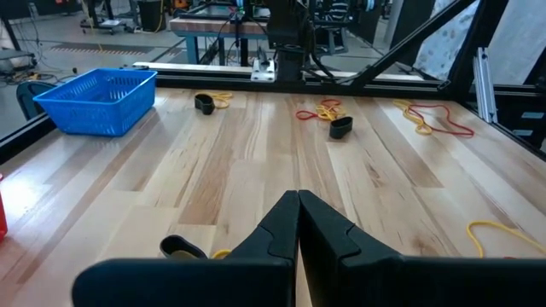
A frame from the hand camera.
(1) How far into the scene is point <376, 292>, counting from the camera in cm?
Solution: 4.3
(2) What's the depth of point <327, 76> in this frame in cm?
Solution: 60.3
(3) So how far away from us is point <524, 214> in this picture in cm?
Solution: 30.0
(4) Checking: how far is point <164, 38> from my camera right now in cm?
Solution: 463.5
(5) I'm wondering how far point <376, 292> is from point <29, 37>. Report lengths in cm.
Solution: 561.4
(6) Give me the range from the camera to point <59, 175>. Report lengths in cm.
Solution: 32.0
